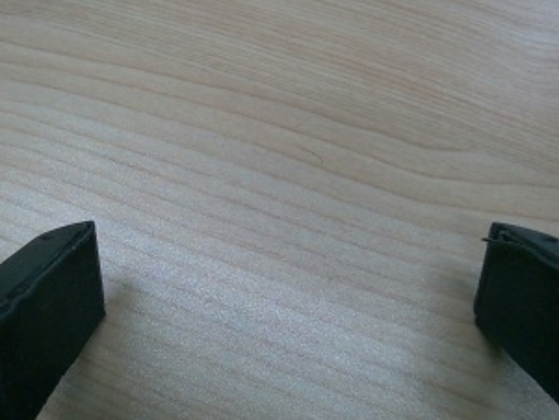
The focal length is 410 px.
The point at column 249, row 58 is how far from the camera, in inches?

Around 5.3 inches

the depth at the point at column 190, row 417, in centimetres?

Around 8.6 centimetres

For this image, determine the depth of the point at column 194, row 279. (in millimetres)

Around 100 millimetres

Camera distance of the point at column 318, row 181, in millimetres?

Around 115 millimetres

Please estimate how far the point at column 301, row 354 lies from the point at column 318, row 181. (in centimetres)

Around 4.7 centimetres

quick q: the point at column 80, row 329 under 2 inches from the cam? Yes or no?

No

